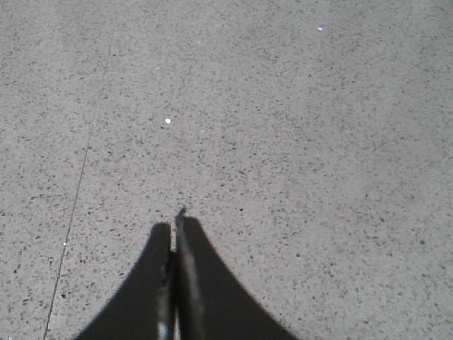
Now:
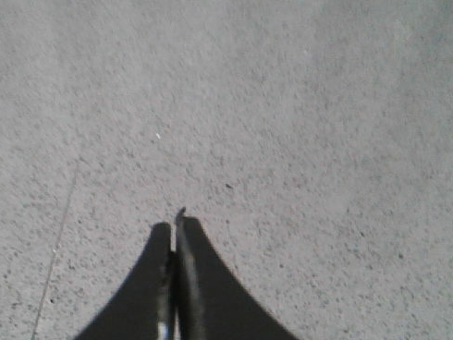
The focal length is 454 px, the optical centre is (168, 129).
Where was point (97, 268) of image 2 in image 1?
[108, 261]
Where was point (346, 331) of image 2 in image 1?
[366, 321]
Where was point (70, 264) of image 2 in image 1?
[81, 257]
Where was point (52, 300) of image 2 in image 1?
[63, 295]
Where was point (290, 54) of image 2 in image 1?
[303, 30]
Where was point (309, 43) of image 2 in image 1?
[323, 19]
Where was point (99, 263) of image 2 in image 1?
[110, 256]
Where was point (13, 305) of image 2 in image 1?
[24, 301]
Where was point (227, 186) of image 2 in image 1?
[241, 172]
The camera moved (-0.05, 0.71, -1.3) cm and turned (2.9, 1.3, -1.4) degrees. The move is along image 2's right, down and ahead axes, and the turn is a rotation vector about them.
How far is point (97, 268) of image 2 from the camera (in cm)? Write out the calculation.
In image 1: (108, 261)
Lens distortion: small
With the camera's turn undone = (108, 261) rotated by (-2.9, -1.3, 1.4) degrees = (93, 285)
Shift in y = 285 − 268 = 17 px
Pixels from centre = 285 − 129 = 156 px
Depth = (focal length × move down − pixels from centre × move ahead) ÷ shift = (454 × 0.71 − 156 × (-1.3)) ÷ 17 = (322.34 − (-202.8)) ÷ 17 = 525.14 ÷ 17 = 30.9 cm
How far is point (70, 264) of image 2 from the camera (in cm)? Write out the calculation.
In image 1: (81, 257)
Lens distortion: small
With the camera's turn undone = (81, 257) rotated by (-2.9, -1.3, 1.4) degrees = (65, 281)
Shift in y = 281 − 264 = 17 px
Pixels from centre = 281 − 129 = 152 px
Depth = (focal length × move down − pixels from centre × move ahead) ÷ shift = (454 × 0.71 − 152 × (-1.3)) ÷ 17 = (322.34 − (-197.6)) ÷ 17 = 519.94 ÷ 17 = 30.6 cm
